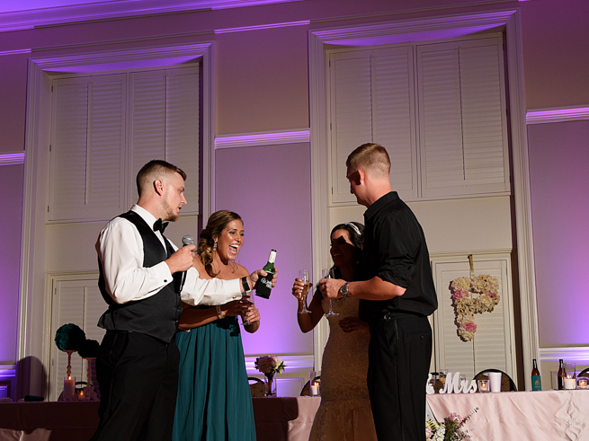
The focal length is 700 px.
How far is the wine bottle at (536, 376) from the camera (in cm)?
509.8
